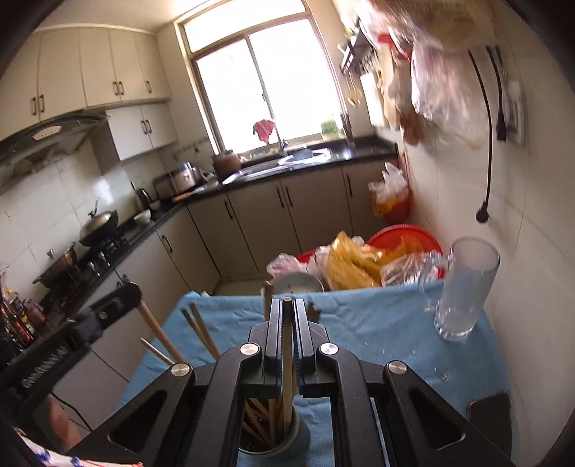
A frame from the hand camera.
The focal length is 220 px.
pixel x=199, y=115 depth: 62.6 in
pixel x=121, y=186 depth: 55.5 in
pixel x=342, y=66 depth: 43.6 in
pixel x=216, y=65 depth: 54.9 in
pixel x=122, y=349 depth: 31.7 in
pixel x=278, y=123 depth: 64.7 in
